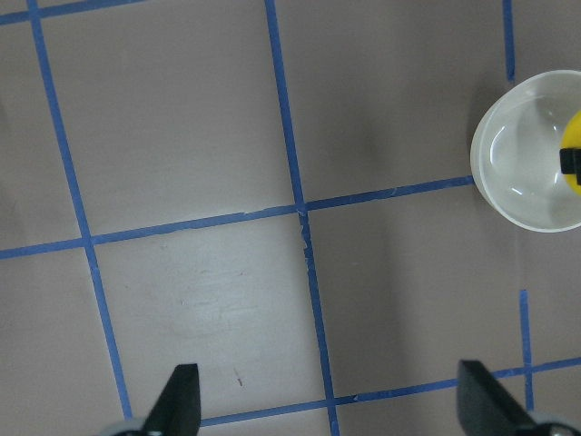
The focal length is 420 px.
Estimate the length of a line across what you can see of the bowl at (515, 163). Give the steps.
Real size ≈ 13.7 cm
Edges: (525, 81), (525, 228)
Size in the image = 228 − 81 = 147 px
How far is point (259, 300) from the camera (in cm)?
48.3
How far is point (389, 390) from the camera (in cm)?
50.6
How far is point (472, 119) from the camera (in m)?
0.46
